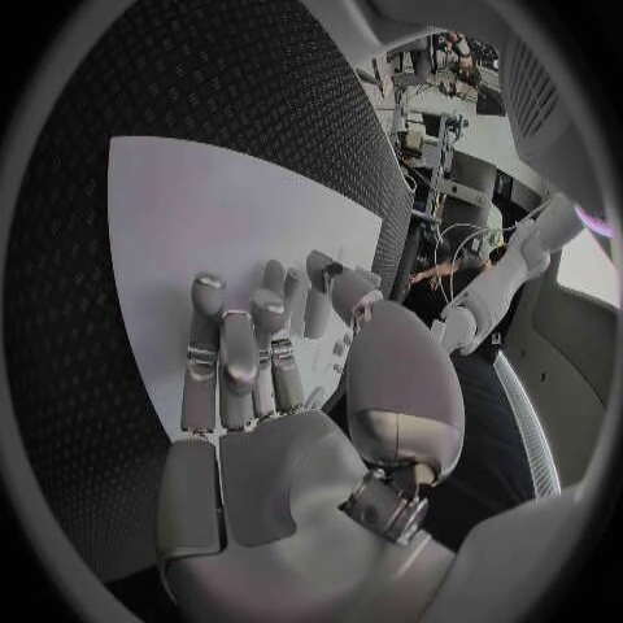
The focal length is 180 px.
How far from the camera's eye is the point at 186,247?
0.088 meters

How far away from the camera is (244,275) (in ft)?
0.420

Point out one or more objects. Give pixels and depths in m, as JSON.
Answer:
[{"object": "board", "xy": [222, 209], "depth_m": 0.097}]

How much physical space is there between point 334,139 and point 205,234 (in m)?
0.152

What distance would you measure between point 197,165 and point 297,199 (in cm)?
8.6

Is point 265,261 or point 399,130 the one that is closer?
point 265,261

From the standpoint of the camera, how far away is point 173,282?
0.087m

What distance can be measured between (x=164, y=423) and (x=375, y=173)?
374 mm

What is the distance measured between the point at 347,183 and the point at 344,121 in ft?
0.205

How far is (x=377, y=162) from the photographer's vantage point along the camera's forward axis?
23.7 centimetres

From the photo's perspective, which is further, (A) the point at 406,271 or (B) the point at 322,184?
(A) the point at 406,271

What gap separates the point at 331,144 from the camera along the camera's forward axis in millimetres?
151

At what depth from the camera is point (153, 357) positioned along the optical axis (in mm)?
88

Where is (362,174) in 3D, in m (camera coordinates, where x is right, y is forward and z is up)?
(0.081, 0.215, 0.156)

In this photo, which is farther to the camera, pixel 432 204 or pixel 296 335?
pixel 432 204

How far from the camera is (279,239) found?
14.2 cm

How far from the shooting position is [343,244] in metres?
0.222

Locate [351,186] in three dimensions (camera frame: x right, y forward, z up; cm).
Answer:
(5.8, 20.2, 12.9)
